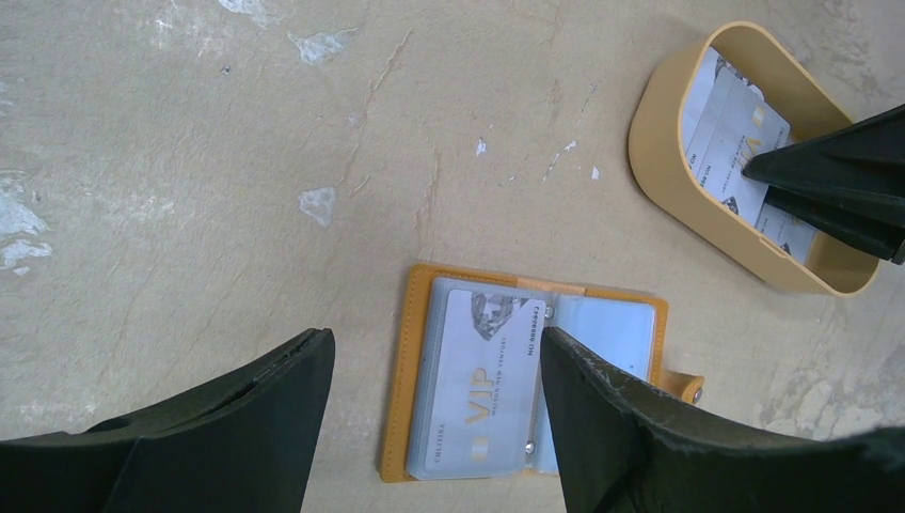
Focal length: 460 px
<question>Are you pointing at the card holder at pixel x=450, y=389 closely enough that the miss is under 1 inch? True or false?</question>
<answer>False.</answer>
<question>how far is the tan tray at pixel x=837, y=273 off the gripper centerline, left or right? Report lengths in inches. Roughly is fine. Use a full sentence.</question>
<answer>Lining my fingers up with the tan tray at pixel x=837, y=273 takes a sideways move of 10 inches right.</answer>
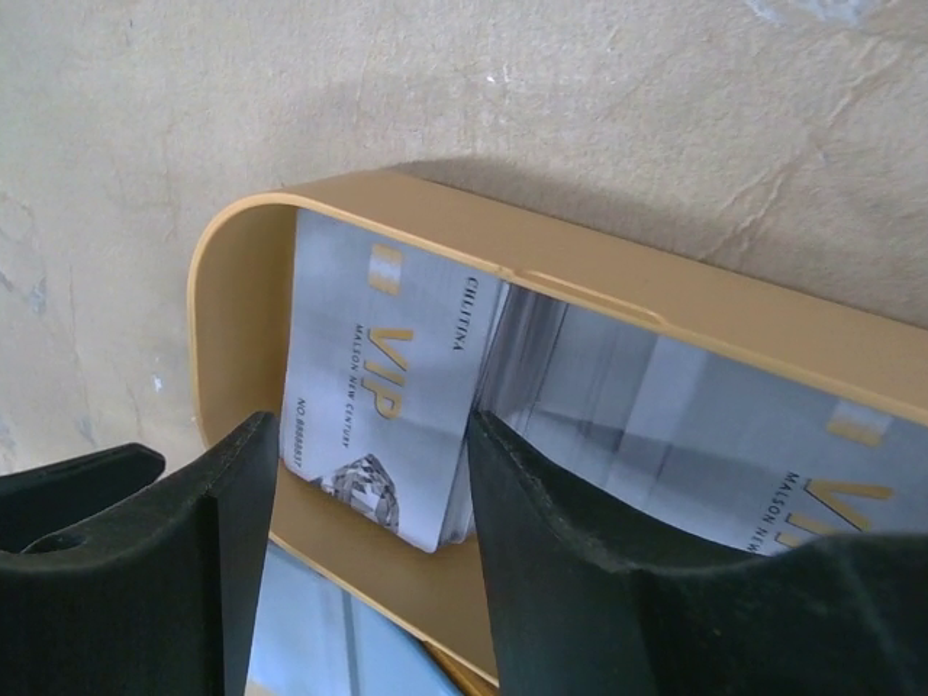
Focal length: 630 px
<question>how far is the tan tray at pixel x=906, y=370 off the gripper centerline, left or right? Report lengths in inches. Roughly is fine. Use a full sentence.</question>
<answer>Lining my fingers up with the tan tray takes a sideways move of 3 inches right.</answer>
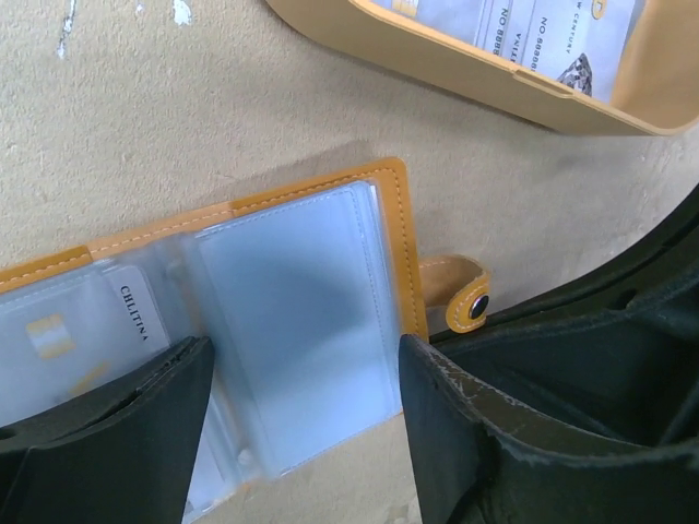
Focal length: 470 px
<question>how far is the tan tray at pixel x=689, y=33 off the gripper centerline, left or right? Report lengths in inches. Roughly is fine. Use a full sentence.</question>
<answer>Lining my fingers up with the tan tray at pixel x=689, y=33 takes a sideways move of 6 inches right.</answer>
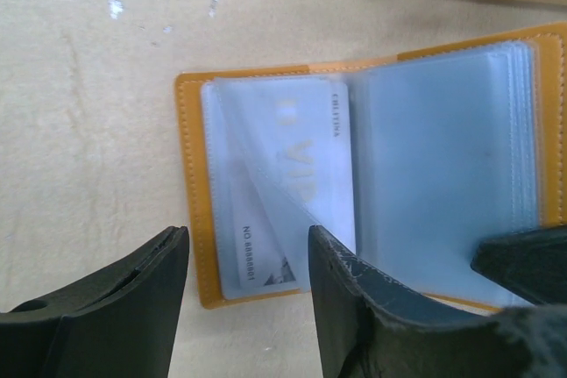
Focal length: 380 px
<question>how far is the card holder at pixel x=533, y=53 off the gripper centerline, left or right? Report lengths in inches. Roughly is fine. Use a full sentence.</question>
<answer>Lining my fingers up with the card holder at pixel x=533, y=53 takes a sideways move of 4 inches right.</answer>
